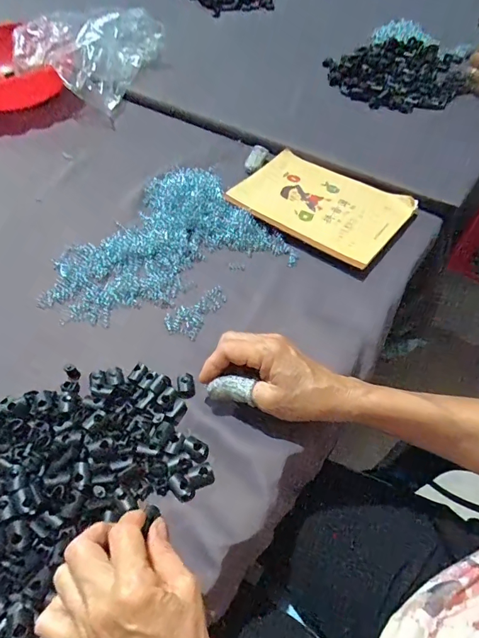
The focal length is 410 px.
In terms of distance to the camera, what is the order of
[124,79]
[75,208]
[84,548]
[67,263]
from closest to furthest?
[84,548] < [67,263] < [124,79] < [75,208]

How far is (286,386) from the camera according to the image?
32.9 centimetres

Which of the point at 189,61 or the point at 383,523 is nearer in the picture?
the point at 383,523

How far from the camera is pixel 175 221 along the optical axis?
0.513 m

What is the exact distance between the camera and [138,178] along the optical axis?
857 millimetres

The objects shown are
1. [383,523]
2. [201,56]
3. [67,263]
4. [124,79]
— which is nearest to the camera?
[383,523]

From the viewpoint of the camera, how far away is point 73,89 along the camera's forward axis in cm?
69.5

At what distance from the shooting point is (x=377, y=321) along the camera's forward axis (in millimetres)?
438

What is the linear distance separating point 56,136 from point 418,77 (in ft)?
2.104

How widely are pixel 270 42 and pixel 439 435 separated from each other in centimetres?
105.2

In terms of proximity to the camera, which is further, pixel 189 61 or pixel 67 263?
pixel 189 61

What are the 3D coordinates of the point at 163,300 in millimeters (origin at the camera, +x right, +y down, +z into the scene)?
(-83, -20, 454)

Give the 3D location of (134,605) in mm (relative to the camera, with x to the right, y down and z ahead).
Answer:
(-61, 167, 235)

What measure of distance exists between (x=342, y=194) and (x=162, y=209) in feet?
0.778

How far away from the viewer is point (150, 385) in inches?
15.04

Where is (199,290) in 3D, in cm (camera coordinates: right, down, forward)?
(-4.5, -3.1, 46.6)

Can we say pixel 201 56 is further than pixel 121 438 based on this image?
Yes

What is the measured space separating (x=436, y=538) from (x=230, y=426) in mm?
228

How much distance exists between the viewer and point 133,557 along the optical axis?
254 millimetres

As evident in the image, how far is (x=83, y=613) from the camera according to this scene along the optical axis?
0.803 ft

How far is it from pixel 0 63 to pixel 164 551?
85.4 cm

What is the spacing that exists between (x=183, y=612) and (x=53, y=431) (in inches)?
7.35

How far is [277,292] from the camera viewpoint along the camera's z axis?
1.511 feet
